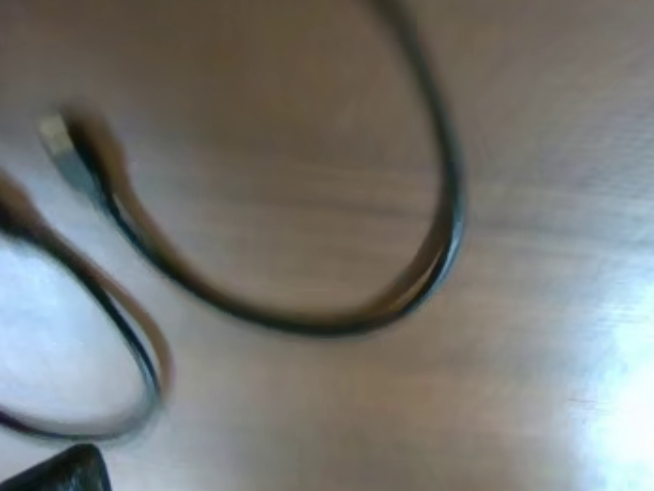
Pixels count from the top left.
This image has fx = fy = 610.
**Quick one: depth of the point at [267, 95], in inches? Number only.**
8.5

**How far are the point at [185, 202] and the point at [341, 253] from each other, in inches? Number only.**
2.5

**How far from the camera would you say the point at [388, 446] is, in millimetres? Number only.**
295

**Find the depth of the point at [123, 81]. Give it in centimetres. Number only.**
22.5

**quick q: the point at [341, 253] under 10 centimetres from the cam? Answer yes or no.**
No

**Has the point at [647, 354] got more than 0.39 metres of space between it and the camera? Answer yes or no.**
No

